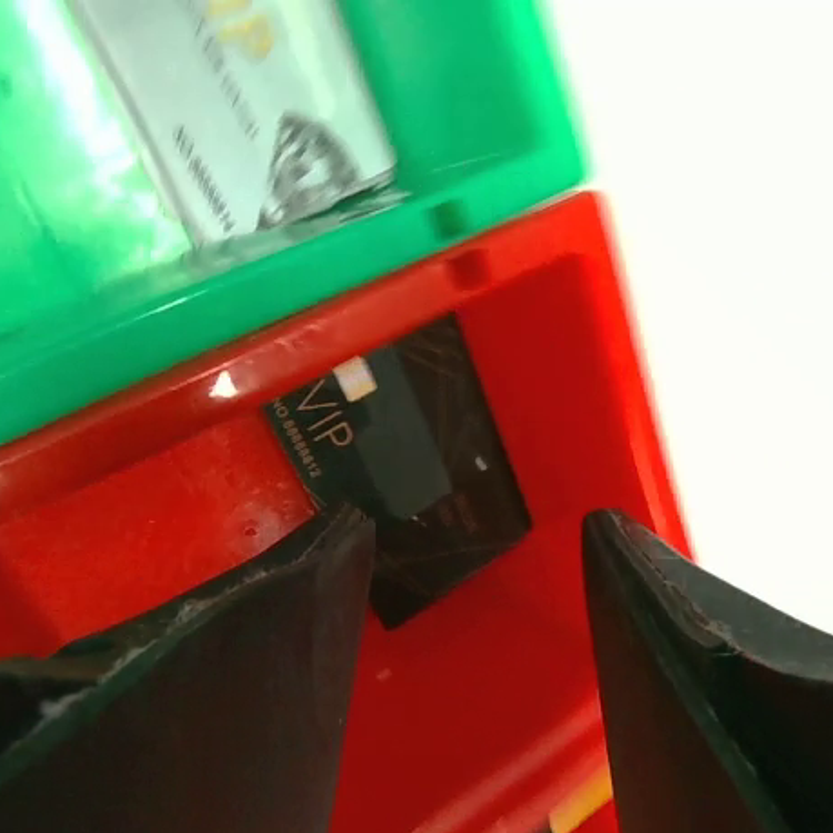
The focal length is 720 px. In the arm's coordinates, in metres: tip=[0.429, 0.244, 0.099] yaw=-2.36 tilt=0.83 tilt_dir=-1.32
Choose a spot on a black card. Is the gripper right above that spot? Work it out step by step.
Black card: pixel (401, 463)
Where the gripper would land: (370, 460)
Offset right in the picture ≈ 0.009 m
Offset up in the picture ≈ -0.002 m
Picture right, in the arm's axes = (cos(yaw), sin(yaw)) = (cos(-2.36), sin(-2.36)) = (-0.710, -0.704)
Picture up, in the arm's axes = (-sin(yaw), cos(yaw)) = (0.704, -0.710)
Move = offset right × picture right + offset up × picture up = 0.009 × (-0.710, -0.704) + (-0.002) × (0.704, -0.710) = (-0.008, -0.005) m
Target = tip + move = (0.429, 0.244) + (-0.008, -0.005) = (0.421, 0.239) m
Distance to move = √((-0.008)² + (-0.005)²) = 0.009 m
Lined up (within 0.02 m)? 0.009 < 0.02, so yes
